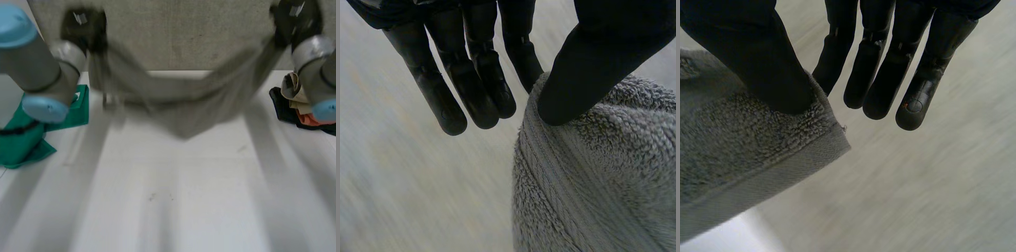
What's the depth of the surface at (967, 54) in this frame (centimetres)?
51.7
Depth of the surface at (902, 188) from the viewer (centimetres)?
50.8
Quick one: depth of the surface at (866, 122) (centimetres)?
52.5
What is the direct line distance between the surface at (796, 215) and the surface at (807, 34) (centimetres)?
47.6
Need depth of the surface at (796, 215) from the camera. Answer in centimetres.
52.4
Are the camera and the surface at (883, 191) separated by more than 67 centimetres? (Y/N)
N
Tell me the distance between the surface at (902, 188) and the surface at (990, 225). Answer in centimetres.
21.9
